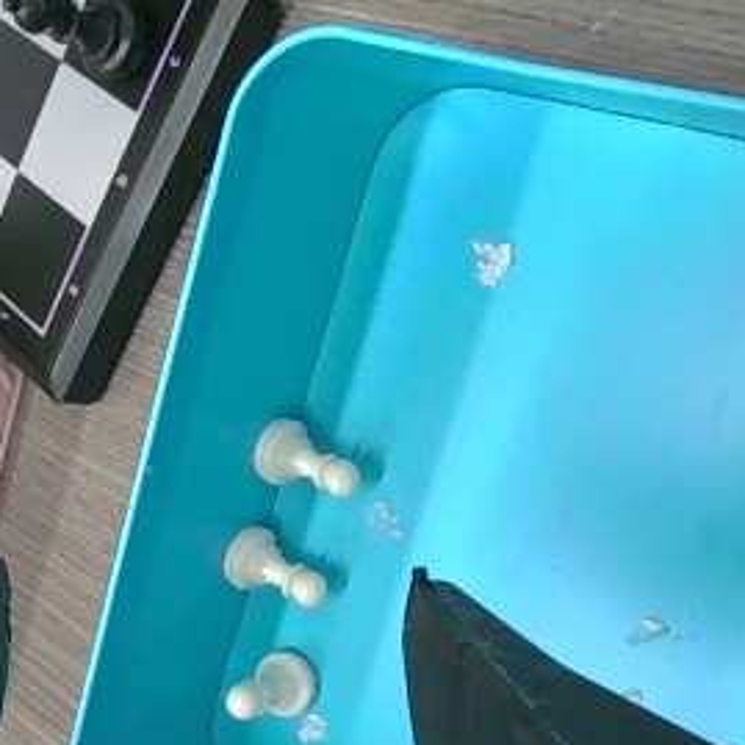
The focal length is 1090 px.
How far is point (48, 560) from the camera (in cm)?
32.1
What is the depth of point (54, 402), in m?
0.316
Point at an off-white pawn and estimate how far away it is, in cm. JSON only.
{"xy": [283, 688], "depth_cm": 26.1}
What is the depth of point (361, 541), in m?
0.254
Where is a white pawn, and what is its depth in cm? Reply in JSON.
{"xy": [253, 560], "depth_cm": 25.7}
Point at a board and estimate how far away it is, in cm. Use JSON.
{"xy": [31, 181], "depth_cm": 29.2}
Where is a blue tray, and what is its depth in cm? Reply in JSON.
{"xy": [535, 286], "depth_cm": 22.5}
